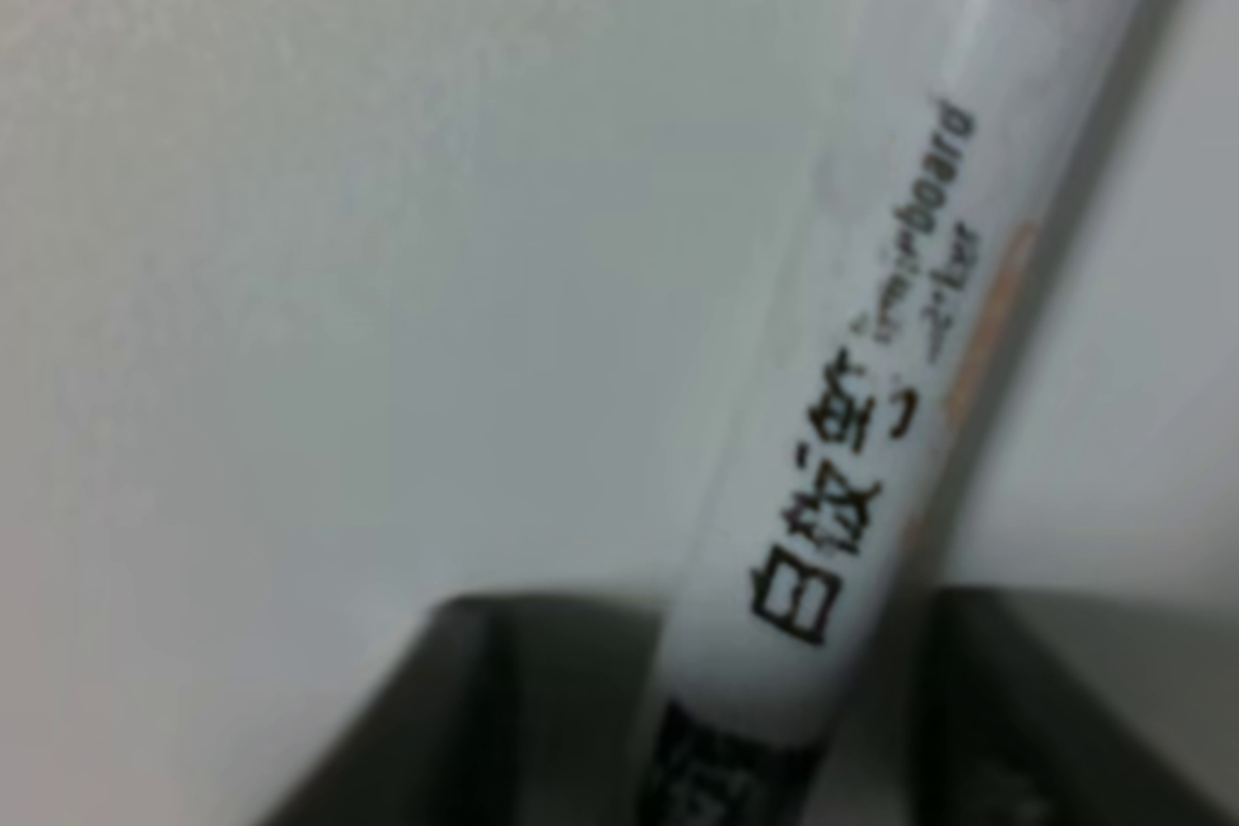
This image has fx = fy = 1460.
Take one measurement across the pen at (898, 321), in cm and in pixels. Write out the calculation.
Physical size ≈ 1.4 cm
Endpoints: (790, 276), (986, 357)
Size in pixels = √((986 - 790)² + (357 - 276)²) = 212 px
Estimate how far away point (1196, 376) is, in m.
0.11
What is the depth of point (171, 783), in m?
0.13
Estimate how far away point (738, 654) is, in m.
0.10
